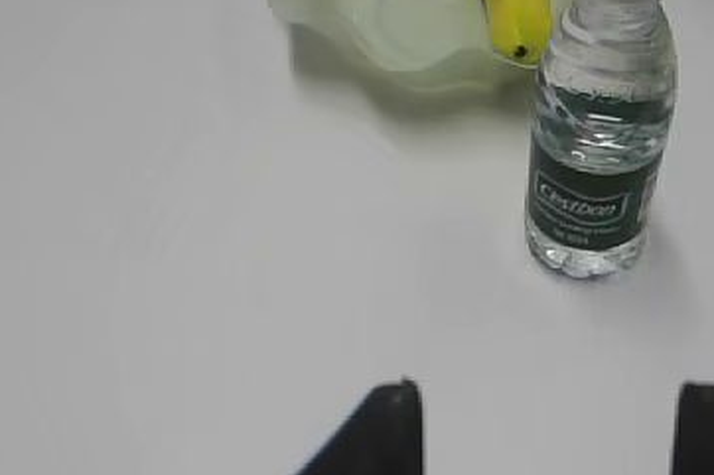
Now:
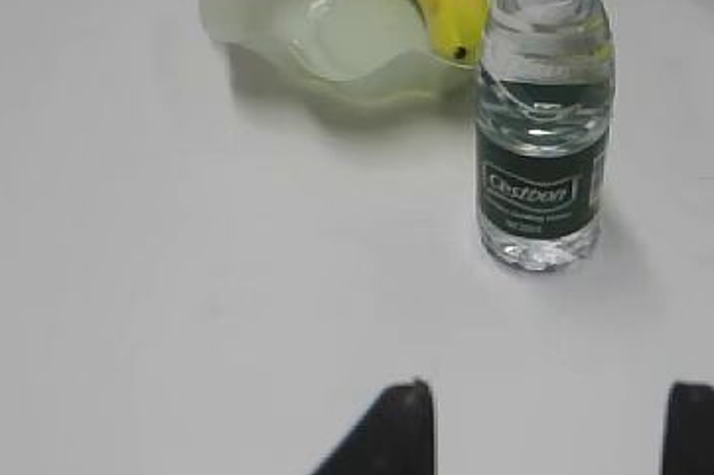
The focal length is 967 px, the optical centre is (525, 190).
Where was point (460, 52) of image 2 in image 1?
[520, 51]
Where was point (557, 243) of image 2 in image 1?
[602, 254]
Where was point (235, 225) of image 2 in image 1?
[287, 206]
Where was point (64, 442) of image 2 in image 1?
[113, 412]
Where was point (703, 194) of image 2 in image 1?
out of view
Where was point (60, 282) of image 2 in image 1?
[116, 251]
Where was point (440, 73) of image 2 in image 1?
[499, 68]
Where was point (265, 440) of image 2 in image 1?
[304, 427]
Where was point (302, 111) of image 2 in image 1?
[359, 92]
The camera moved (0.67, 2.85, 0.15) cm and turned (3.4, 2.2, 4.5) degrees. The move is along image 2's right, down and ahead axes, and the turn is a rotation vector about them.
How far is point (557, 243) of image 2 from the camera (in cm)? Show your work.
Match in image 1: (602, 254)
Lens distortion: small
With the camera's turn undone = (602, 254) rotated by (-3.4, -2.2, -4.5) degrees = (572, 307)
Parallax in y = 307 − 243 = 64 px
Pixels from centre = 307 − 190 = 117 px
Depth = (focal length × move down − pixels from centre × move ahead) ÷ parallax = (967 × 2.85 − 117 × 0.15) ÷ 64 = (2755.95 − 17.55) ÷ 64 = 2738.4 ÷ 64 = 42.8 cm
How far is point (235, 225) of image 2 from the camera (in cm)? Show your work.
Match in image 1: (287, 206)
Lens distortion: small
With the camera's turn undone = (287, 206) rotated by (-3.4, -2.2, -4.5) degrees = (251, 284)
Parallax in y = 284 − 225 = 59 px
Pixels from centre = 284 − 190 = 94 px
Depth = (focal length × move down − pixels from centre × move ahead) ÷ parallax = (967 × 2.85 − 94 × 0.15) ÷ 59 = (2755.95 − 14.1) ÷ 59 = 2741.85 ÷ 59 = 46.5 cm
